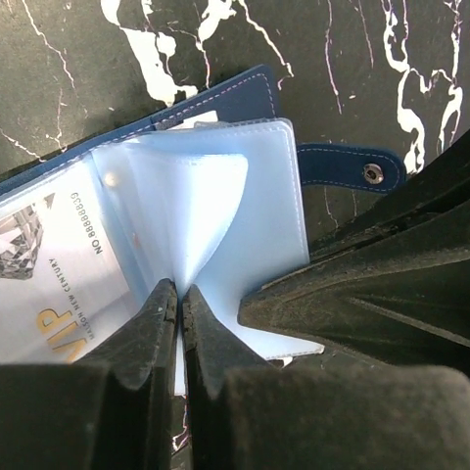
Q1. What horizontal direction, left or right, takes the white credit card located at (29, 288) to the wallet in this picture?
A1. right

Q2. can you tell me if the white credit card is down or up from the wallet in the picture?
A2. down

